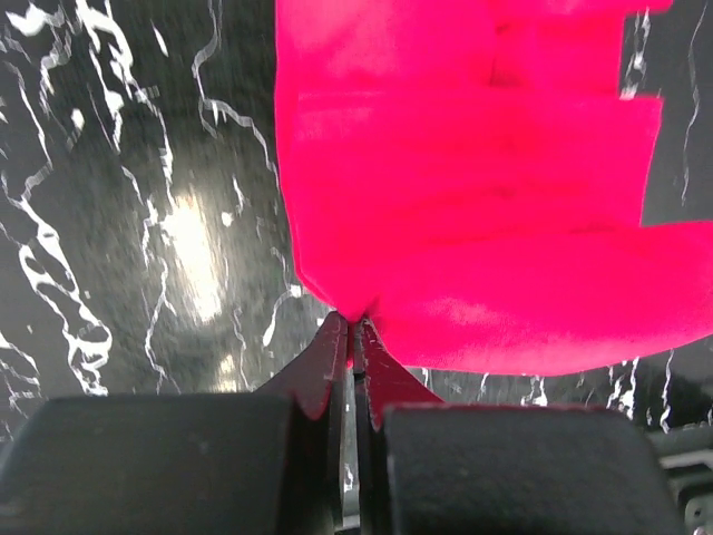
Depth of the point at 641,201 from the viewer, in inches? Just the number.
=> 10.0
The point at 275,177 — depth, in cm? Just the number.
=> 24.4
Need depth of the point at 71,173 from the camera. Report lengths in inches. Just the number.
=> 9.1
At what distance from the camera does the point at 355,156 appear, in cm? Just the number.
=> 22.6
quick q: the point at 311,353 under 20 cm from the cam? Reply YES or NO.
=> YES
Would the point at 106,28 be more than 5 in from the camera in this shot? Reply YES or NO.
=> YES
